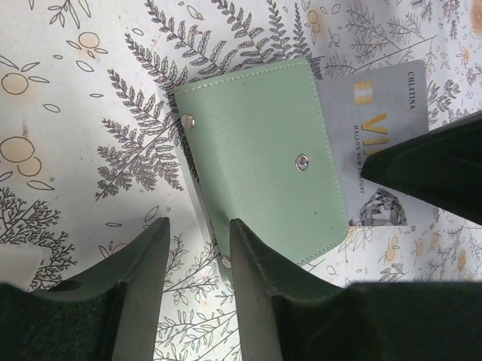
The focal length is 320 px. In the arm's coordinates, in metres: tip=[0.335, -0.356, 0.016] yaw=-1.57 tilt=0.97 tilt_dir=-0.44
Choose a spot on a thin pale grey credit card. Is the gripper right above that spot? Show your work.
Thin pale grey credit card: at (374, 99)
Where the gripper would land: (187, 221)
Offset right in the picture ≈ 0.085 m
Offset up in the picture ≈ 0.062 m
Picture right, in the arm's axes = (cos(yaw), sin(yaw)) = (cos(-1.57), sin(-1.57)) = (0.001, -1.000)
Picture up, in the arm's axes = (-sin(yaw), cos(yaw)) = (1.000, 0.001)
Move = offset right × picture right + offset up × picture up = 0.085 × (0.001, -1.000) + 0.062 × (1.000, 0.001) = (0.062, -0.085) m
New position = tip + move = (0.335, -0.356) + (0.062, -0.085) = (0.397, -0.441) m
Length of the move = √(0.062² + (-0.085)²) = 0.105 m
Lined up (within 0.02 m)? 0.105 ≥ 0.02, so no
